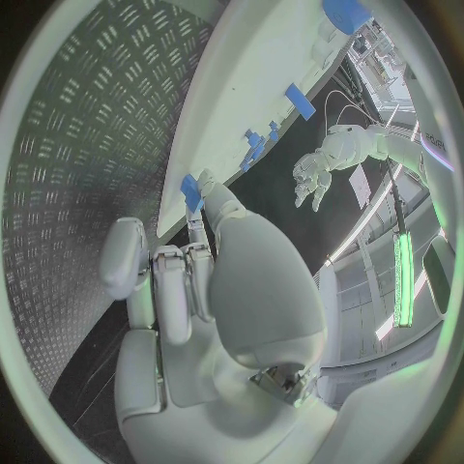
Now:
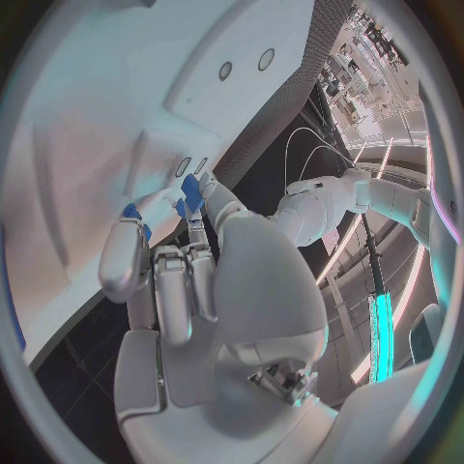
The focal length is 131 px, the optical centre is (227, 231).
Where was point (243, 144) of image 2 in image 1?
hidden
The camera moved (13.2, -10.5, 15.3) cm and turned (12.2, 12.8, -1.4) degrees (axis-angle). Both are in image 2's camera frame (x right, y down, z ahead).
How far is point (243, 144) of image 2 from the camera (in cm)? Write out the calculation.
Match in image 1: hidden, so can't triangulate
Depth ≈ 25.9 cm
